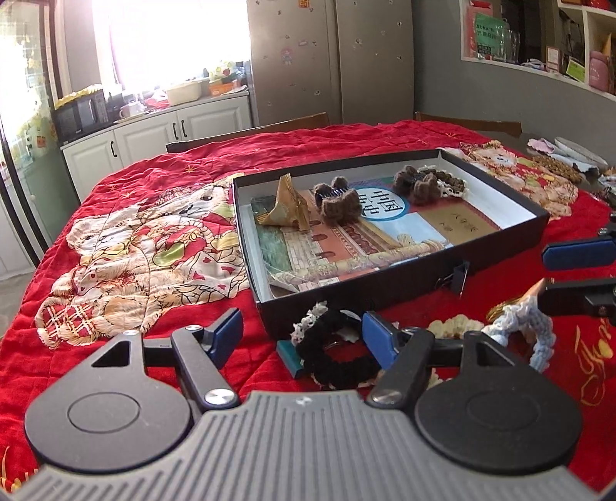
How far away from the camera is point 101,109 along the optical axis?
4.343 feet

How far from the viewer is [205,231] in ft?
1.045

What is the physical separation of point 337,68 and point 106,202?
129.8 cm

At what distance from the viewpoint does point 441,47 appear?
1136mm

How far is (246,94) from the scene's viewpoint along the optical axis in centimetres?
155.3

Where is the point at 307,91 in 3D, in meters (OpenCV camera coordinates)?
(0.013, -0.777, 1.307)

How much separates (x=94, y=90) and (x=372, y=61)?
1.696 metres

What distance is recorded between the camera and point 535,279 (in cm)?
21.1

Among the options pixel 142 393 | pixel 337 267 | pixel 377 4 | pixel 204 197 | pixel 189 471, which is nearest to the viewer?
pixel 189 471

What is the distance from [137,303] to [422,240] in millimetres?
279

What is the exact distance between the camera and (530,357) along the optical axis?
14.7 centimetres

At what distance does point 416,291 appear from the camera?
21.1cm

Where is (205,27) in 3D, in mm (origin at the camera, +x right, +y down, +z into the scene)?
(-733, -1590, 1565)

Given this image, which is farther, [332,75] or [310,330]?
[332,75]

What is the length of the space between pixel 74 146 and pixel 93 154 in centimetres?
17.5

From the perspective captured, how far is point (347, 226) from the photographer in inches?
11.69

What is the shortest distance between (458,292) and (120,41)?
8.249ft

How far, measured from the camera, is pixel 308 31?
1.125 m

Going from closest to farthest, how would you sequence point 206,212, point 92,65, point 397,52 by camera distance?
point 206,212, point 397,52, point 92,65

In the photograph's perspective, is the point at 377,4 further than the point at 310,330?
Yes

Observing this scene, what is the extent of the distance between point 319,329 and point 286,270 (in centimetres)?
8.7

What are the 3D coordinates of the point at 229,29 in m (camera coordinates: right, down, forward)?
(-0.550, -1.572, 1.610)

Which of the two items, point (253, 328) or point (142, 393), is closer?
point (142, 393)
